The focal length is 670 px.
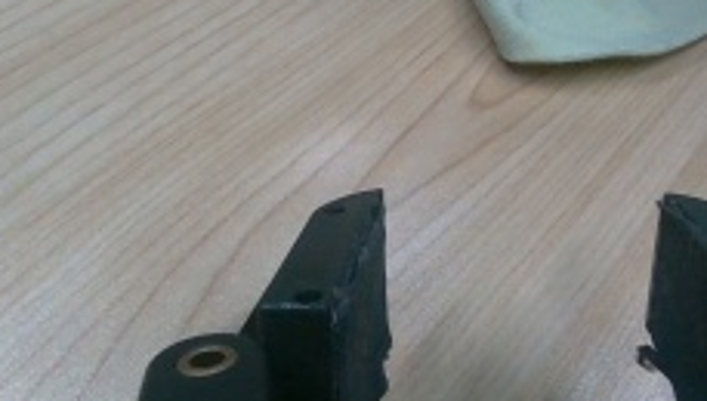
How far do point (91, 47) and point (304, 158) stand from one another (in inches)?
2.22

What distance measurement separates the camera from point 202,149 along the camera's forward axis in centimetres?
14.6

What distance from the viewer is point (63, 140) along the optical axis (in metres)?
0.146

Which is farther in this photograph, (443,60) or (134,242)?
(443,60)

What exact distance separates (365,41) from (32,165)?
0.253 ft

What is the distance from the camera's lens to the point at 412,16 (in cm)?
17.4

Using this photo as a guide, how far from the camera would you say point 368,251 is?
0.288 feet

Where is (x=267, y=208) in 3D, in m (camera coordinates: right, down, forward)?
(-0.017, 0.002, 0.138)

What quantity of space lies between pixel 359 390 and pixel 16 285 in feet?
0.248

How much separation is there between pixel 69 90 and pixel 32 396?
67 mm

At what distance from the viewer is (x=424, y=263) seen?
5.19 inches

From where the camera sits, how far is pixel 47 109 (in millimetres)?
151

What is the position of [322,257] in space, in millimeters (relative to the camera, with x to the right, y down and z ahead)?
(-3, 7, 83)

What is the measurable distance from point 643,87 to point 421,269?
0.080 metres

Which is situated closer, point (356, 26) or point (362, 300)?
point (362, 300)

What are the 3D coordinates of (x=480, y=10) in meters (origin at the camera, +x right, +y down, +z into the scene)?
(0.033, -0.050, 0.174)

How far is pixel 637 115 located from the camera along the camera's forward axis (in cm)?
15.7

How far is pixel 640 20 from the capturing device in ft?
0.566

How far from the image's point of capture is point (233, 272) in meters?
0.130

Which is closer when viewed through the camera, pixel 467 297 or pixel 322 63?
pixel 467 297

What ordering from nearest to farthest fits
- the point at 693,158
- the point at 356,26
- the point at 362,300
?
the point at 362,300
the point at 693,158
the point at 356,26

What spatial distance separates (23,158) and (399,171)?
0.074 meters

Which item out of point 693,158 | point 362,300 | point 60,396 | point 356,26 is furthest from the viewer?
point 356,26
